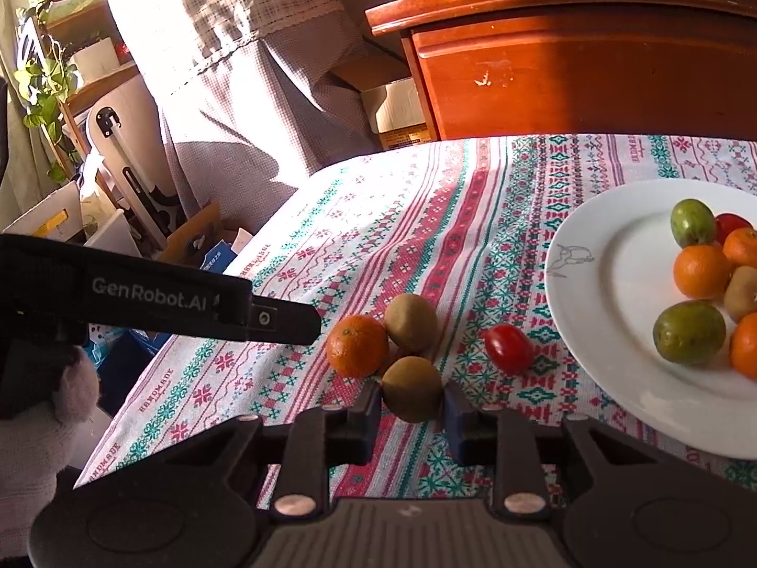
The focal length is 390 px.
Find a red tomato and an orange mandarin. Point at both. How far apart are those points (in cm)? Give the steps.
Red tomato: at (508, 348), depth ≈ 17.2 cm
Orange mandarin: at (356, 346), depth ≈ 18.7 cm
Offset in the image plane ≈ 7.0 cm
Depth offset = 18.7 - 17.2 = 1.5 cm
Distance = √(offset in the image plane² + depth offset²) = √(7.0² + 1.5²) = 7.2 cm
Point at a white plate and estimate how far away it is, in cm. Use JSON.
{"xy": [599, 282], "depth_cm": 18.7}
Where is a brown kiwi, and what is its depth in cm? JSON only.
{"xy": [411, 389], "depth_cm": 13.4}
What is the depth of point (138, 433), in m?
0.20
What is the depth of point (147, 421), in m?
0.21
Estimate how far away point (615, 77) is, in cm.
26.7
